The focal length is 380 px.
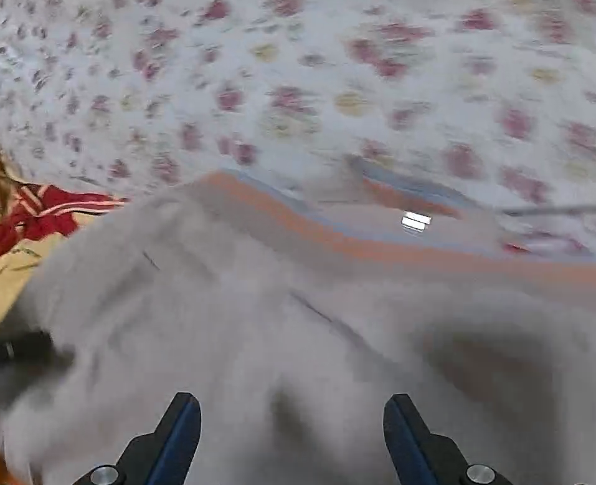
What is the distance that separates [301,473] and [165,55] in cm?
41.3

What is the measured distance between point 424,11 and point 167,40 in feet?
0.88

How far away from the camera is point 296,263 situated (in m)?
0.28

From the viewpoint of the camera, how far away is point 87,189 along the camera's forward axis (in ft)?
1.49

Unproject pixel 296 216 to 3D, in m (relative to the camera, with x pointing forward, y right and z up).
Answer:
(0.314, -0.001, 0.022)

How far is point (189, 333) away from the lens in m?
0.23

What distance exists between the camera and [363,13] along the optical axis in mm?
308

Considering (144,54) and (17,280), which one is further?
(144,54)

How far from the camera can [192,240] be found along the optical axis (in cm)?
29.9

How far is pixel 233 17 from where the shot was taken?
342 millimetres

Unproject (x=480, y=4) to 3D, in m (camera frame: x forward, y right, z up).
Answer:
(0.274, 0.165, 0.226)

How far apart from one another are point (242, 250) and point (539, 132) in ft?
0.86

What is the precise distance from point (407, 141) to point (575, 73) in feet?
0.58

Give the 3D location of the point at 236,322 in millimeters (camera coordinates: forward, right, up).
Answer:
(240, -39, -51)

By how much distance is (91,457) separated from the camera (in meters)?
0.16

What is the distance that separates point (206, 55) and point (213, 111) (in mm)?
66

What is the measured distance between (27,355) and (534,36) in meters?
0.47

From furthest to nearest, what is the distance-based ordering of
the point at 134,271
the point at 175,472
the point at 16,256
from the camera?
the point at 16,256 > the point at 134,271 > the point at 175,472

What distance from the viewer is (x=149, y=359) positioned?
0.21 metres

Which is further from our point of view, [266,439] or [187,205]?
[187,205]

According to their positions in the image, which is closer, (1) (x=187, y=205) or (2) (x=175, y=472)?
(2) (x=175, y=472)

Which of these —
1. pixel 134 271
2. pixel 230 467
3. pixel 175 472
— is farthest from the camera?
pixel 134 271

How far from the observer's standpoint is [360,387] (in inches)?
7.75
